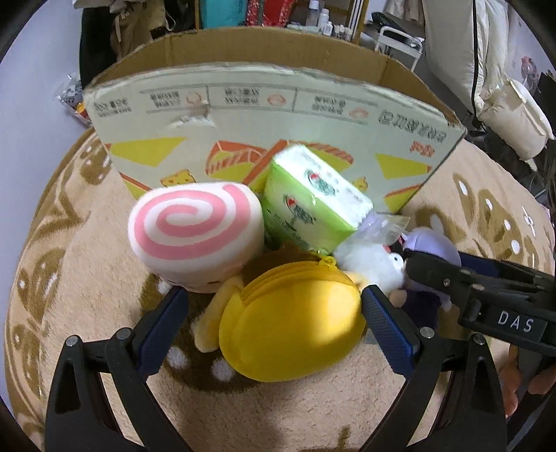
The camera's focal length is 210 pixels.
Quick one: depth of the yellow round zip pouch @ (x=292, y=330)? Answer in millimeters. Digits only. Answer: 91
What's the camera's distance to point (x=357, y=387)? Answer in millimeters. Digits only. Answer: 114
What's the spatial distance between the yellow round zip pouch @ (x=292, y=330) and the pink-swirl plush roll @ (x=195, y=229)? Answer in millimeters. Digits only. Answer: 67
